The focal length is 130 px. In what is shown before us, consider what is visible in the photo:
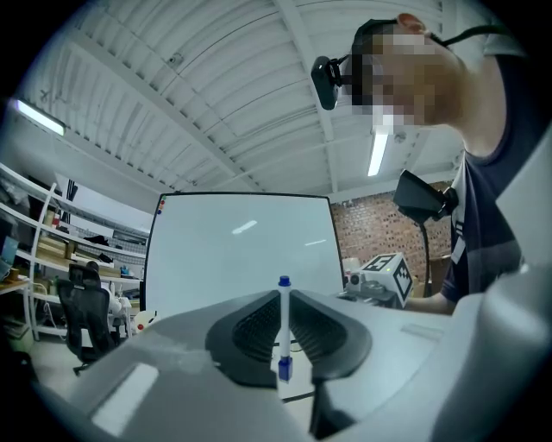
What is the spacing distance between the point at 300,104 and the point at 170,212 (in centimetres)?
159.4

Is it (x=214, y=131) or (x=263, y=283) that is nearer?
(x=263, y=283)

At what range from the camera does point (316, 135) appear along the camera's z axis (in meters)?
1.490

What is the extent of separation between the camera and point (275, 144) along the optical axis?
1621 mm

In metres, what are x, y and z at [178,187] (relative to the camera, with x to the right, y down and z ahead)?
(-2.011, -0.717, 2.159)

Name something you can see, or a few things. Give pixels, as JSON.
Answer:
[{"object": "white marker", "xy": [285, 332]}]

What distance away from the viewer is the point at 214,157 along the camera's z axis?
4.960 ft

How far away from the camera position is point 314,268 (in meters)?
0.690

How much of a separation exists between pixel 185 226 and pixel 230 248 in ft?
0.961

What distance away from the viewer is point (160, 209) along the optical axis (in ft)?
2.069

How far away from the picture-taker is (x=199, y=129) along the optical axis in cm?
125.6

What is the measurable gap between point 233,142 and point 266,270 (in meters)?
1.695

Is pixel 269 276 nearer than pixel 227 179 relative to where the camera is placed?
Yes

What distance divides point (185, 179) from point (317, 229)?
245.0cm

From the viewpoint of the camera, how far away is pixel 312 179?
2.390 meters

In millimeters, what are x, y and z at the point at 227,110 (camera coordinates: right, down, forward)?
(-580, -1254, 1102)

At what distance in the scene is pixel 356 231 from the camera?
2098 millimetres

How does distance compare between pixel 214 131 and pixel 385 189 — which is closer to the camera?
pixel 214 131
